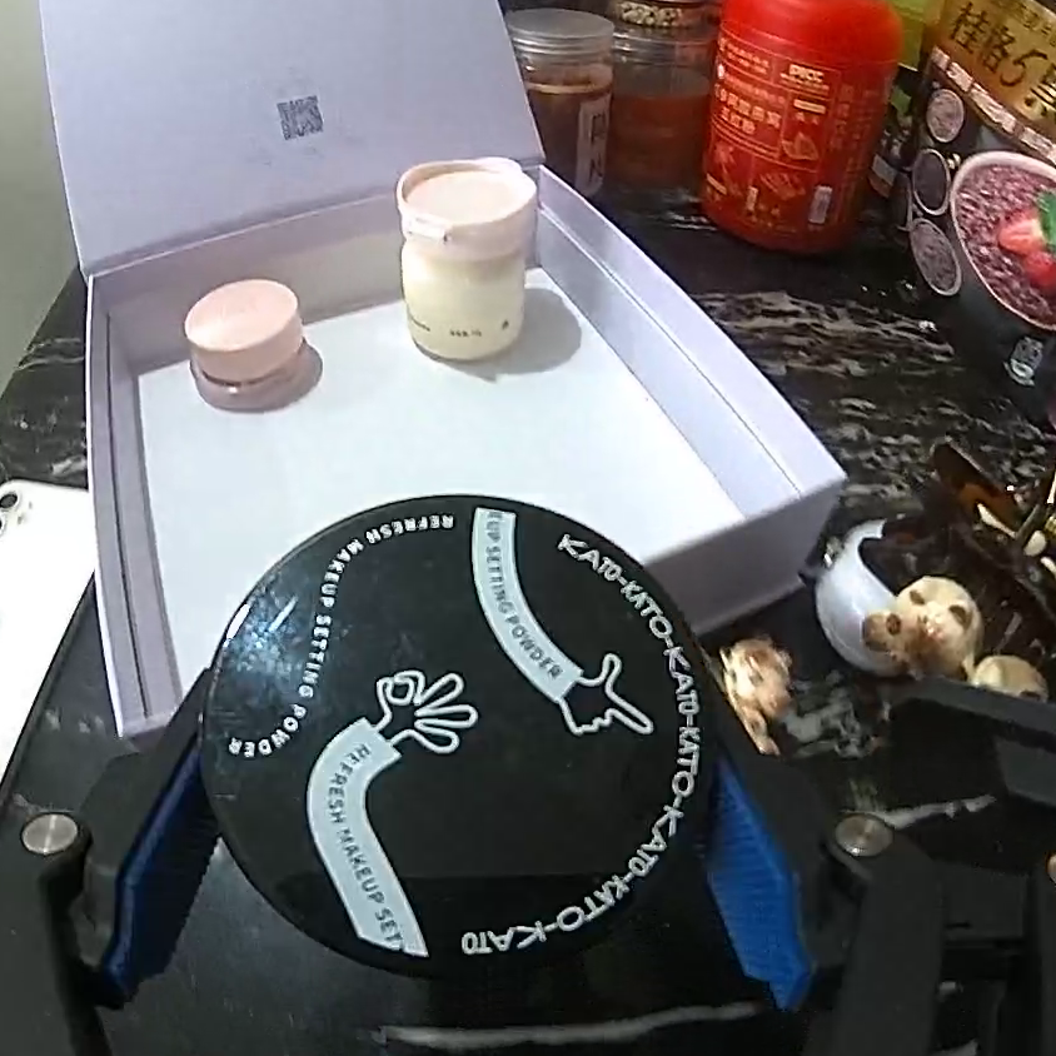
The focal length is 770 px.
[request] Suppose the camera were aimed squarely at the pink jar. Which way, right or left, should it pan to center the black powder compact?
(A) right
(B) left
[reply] (A) right
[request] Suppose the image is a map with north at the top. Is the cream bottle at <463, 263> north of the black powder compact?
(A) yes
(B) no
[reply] (A) yes
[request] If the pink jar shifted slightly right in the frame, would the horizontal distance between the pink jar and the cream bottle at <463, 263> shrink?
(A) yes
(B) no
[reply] (A) yes
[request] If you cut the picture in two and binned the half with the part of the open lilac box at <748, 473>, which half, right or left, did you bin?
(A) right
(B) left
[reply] (A) right
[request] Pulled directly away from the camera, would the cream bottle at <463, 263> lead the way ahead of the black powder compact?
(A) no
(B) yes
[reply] (B) yes
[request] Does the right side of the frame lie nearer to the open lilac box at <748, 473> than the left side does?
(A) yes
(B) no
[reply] (A) yes
